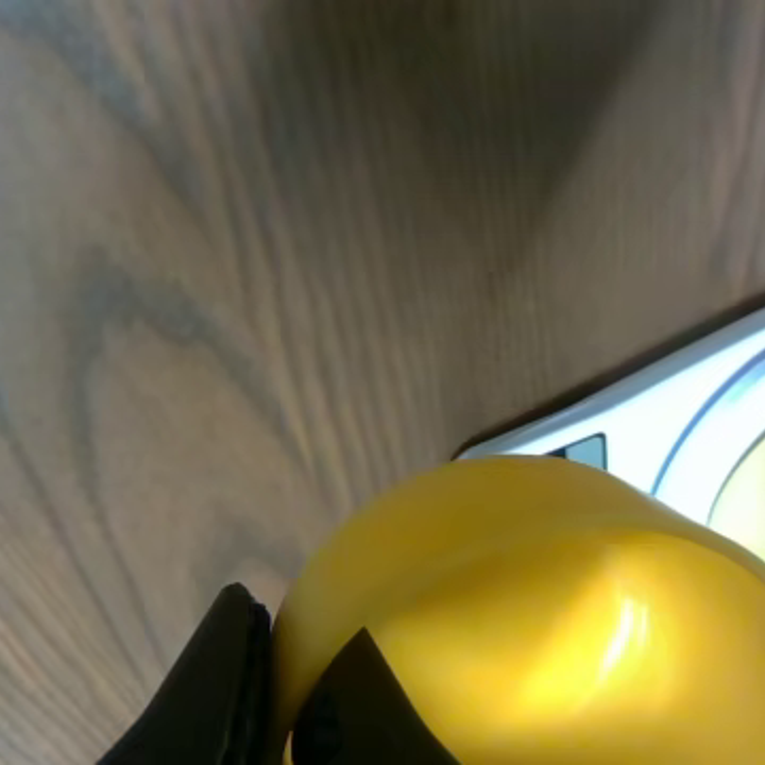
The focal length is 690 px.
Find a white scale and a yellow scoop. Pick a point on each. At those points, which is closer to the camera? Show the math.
White scale: pixel (670, 428), depth ≈ 27.2 cm
Yellow scoop: pixel (593, 638), depth ≈ 10.3 cm
Depths: 10.3 < 27.2
Answer: yellow scoop
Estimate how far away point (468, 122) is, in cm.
20.6
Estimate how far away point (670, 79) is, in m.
0.22
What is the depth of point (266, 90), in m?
0.18
